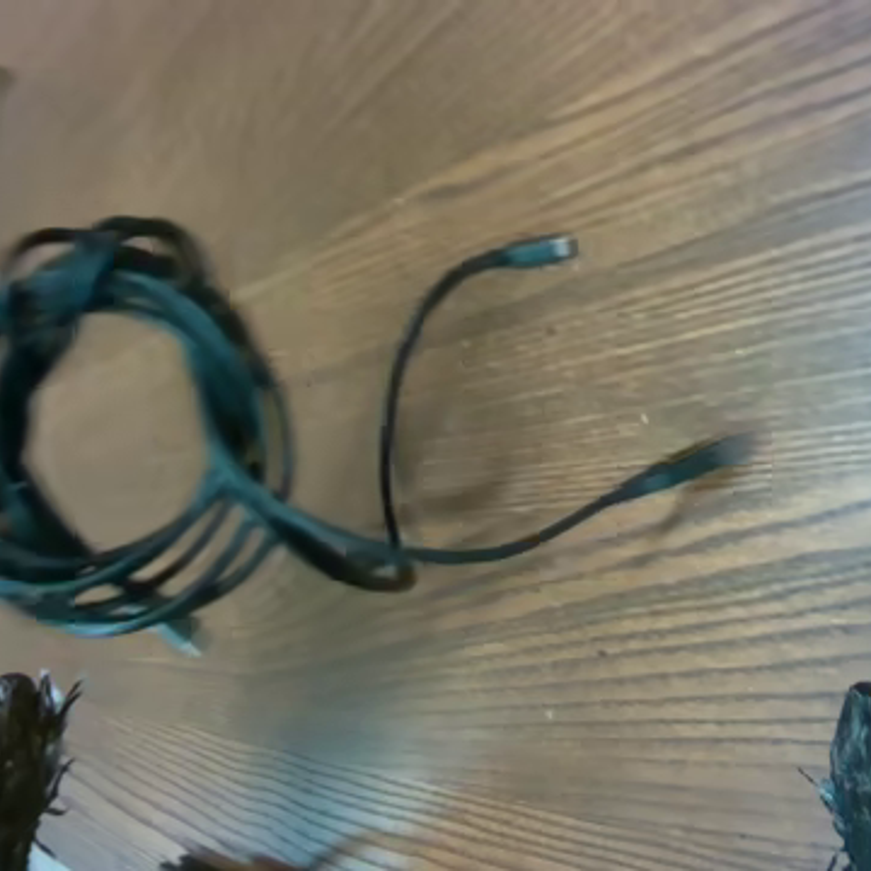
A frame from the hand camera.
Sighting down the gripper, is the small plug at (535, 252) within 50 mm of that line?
Yes
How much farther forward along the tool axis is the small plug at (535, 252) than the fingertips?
10.3 in
